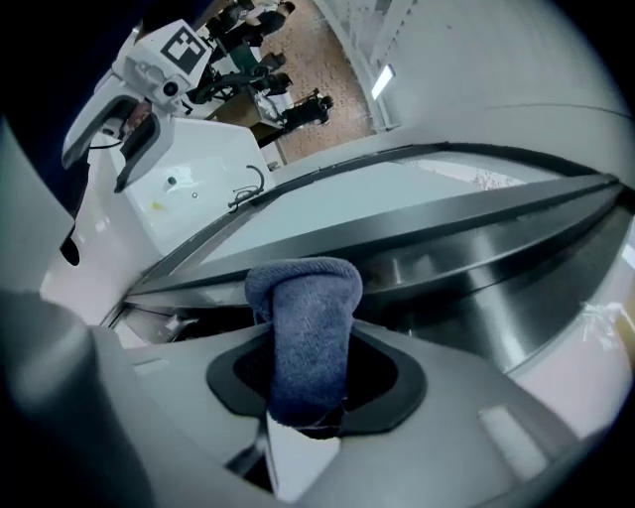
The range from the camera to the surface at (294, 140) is 305 cm.
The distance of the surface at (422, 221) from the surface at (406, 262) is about 5 cm.
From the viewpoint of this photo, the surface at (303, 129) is 292 cm away.
